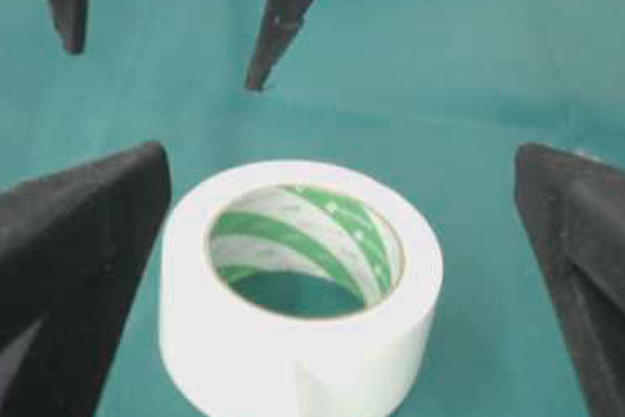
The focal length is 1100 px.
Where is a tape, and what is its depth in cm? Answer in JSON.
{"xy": [289, 380], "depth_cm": 39.0}
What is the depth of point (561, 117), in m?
0.629
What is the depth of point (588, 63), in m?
0.683
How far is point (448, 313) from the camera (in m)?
0.485
